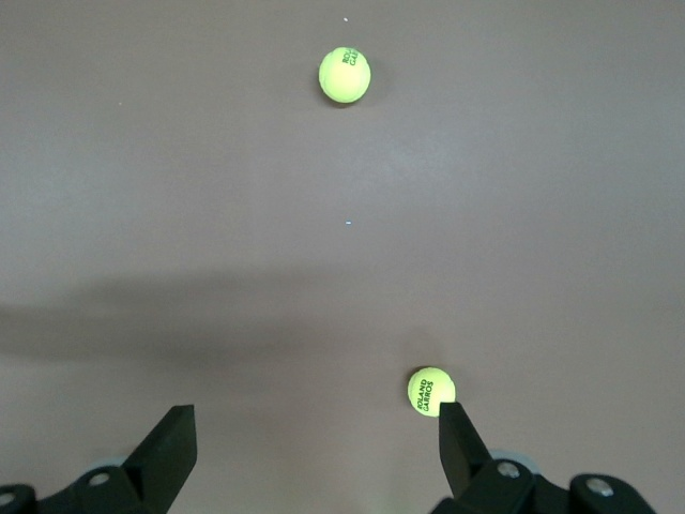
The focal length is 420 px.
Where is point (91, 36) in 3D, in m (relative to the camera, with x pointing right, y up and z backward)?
(-0.352, 0.308, -0.570)

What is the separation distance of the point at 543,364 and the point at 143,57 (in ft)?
2.44

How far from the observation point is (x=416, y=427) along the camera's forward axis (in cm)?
65.2

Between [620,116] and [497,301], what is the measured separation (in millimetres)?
320

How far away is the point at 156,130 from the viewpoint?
58.7 cm

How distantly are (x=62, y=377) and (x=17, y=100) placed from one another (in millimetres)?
411

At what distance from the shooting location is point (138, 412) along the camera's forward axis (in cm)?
64.2

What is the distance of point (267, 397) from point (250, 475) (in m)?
0.14

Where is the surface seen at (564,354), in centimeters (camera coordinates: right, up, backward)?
(34.1, -15.0, -64.0)

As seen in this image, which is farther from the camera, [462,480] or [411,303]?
[411,303]

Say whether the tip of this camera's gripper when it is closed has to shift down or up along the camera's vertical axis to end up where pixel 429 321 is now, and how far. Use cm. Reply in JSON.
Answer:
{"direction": "down", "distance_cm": 3.6}

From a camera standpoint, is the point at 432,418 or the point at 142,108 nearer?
the point at 142,108

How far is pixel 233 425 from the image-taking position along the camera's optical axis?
2.121ft

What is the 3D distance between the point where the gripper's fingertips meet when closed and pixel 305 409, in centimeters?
51.5

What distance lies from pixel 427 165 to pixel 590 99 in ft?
0.83

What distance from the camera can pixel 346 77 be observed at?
0.53 meters

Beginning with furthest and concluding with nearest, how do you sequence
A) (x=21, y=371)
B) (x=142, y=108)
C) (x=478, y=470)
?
(x=21, y=371), (x=142, y=108), (x=478, y=470)

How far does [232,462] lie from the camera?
655 millimetres

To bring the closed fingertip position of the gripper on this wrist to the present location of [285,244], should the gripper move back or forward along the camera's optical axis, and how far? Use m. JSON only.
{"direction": "forward", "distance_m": 0.447}

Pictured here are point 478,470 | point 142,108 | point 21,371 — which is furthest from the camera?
point 21,371

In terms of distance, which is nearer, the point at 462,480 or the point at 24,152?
the point at 462,480

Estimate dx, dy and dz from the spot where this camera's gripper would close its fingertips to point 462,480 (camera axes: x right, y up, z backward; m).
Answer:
(0.047, -0.009, 0.037)

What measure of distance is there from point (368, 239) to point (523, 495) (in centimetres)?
52.2

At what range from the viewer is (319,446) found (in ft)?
2.15

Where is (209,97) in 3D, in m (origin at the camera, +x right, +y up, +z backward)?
(-0.192, 0.227, -0.583)

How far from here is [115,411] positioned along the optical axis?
641mm

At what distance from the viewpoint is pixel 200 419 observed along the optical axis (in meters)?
0.64
